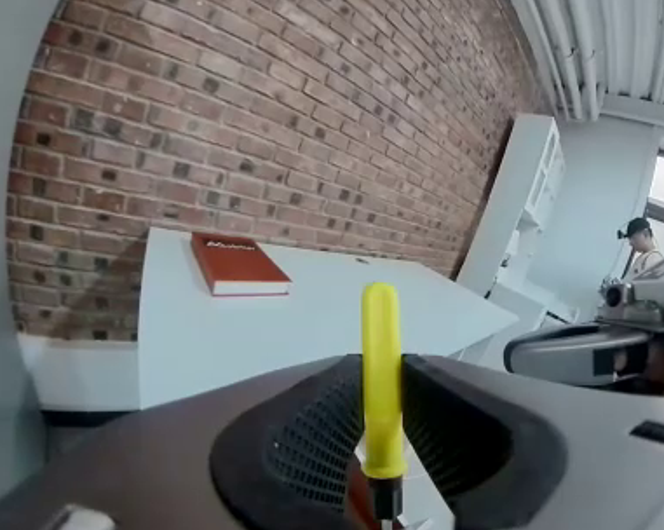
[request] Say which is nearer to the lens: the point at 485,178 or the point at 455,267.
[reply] That would be the point at 485,178.
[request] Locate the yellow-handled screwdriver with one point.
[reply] 380,370
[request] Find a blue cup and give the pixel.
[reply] I don't see the blue cup anywhere in the frame.
